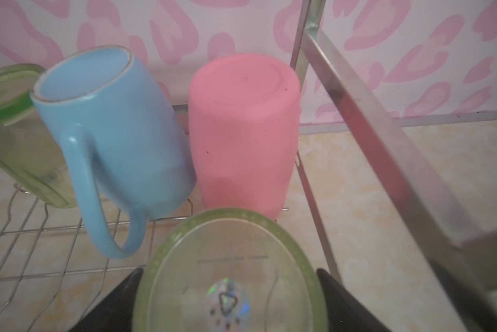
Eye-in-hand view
If the image were spun half a turn in its own plane, would the light-blue mug lie to the left or right of the pink cup?
Right.
For the slowest grab of the light-blue mug, should the gripper parked at the right or left edge of the picture be used?
Right.
